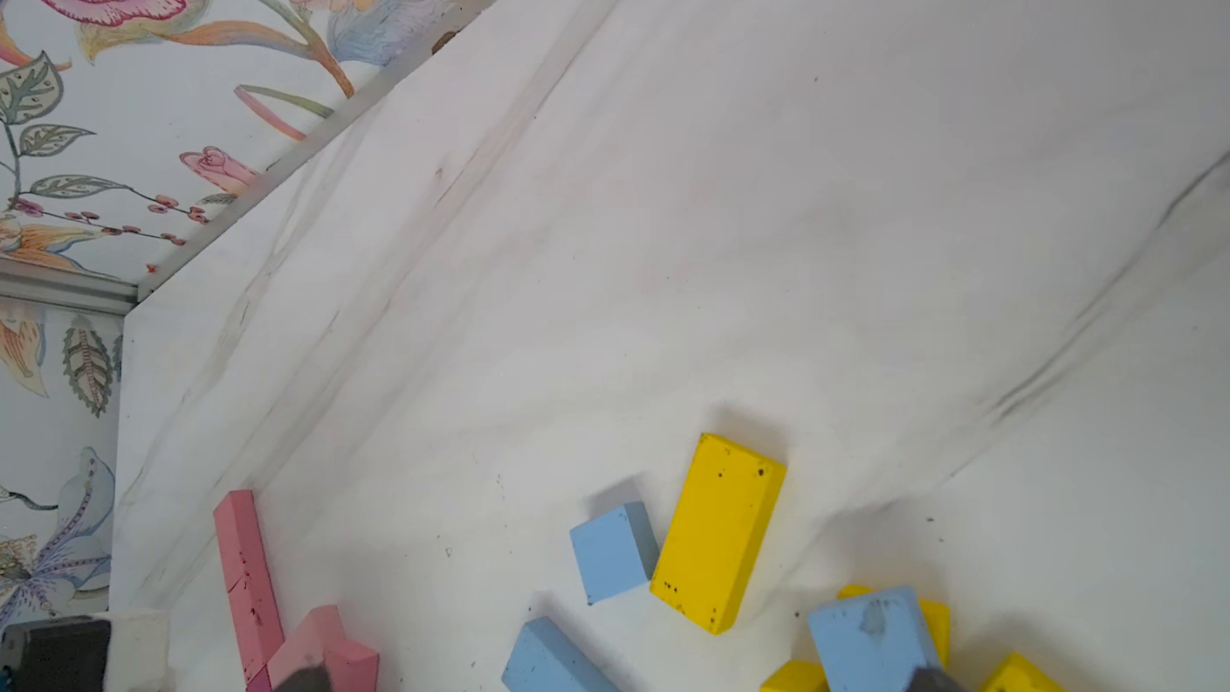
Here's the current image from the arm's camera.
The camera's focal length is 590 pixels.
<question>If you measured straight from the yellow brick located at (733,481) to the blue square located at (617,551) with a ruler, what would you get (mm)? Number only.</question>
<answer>56</answer>
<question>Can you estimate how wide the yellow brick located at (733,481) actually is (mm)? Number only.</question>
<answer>32</answer>
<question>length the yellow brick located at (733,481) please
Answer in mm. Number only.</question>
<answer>61</answer>
